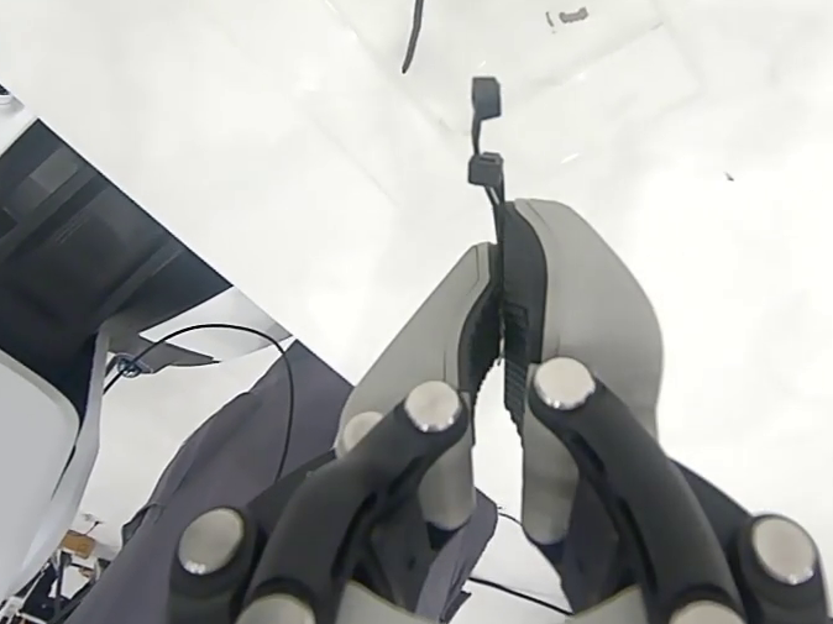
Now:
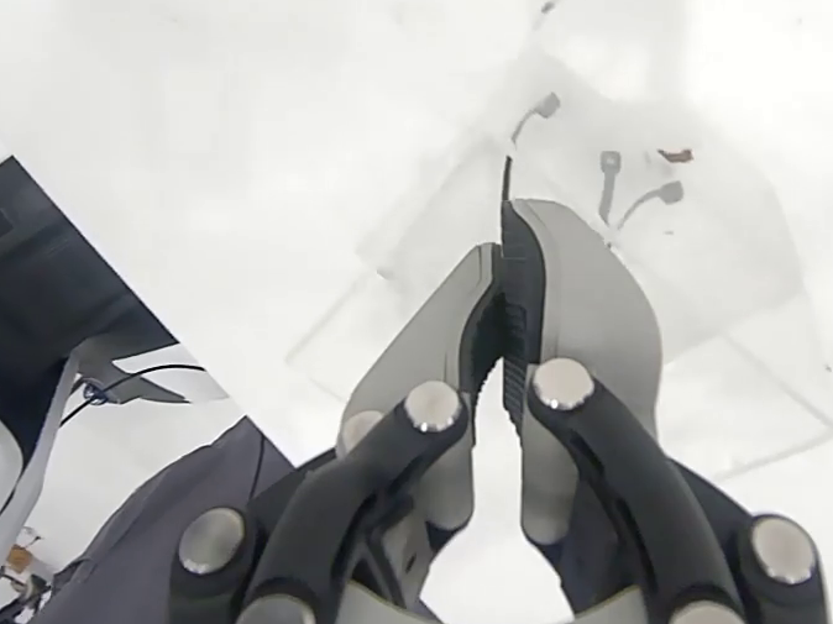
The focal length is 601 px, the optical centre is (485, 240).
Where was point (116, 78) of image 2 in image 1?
[115, 24]
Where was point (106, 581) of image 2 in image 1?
[171, 523]
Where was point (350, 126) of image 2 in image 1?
[318, 32]
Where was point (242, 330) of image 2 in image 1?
[256, 238]
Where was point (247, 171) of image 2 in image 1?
[239, 88]
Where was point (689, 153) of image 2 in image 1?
[592, 8]
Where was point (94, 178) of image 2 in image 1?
[108, 120]
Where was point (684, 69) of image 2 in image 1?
out of view
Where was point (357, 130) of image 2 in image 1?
[324, 34]
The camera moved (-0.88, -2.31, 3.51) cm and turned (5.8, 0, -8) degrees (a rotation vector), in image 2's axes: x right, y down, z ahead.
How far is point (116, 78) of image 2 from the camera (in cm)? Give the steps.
Match in image 1: (115, 24)
Lens distortion: too large to triangulate
Depth ~ 16.7 cm
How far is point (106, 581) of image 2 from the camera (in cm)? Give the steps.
Match in image 1: (171, 523)
Lens distortion: too large to triangulate
Depth ~ 60.6 cm
